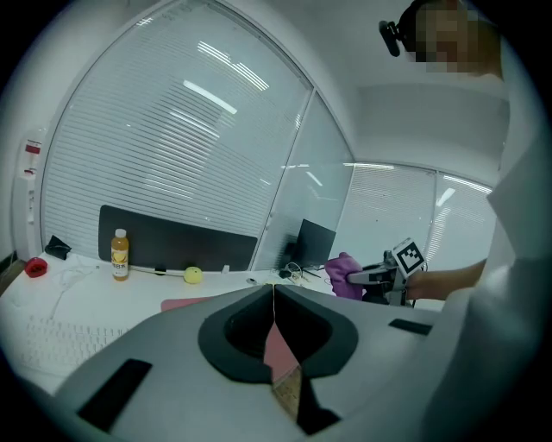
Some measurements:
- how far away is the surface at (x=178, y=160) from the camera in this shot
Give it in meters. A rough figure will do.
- 0.45 m
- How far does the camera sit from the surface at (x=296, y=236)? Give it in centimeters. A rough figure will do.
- 113 cm
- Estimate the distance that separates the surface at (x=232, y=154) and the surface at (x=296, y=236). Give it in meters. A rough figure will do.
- 0.81 m
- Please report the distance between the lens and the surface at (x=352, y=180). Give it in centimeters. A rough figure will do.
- 171 cm
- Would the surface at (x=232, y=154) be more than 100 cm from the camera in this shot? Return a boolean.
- false
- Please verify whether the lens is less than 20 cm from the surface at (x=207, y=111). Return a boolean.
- false
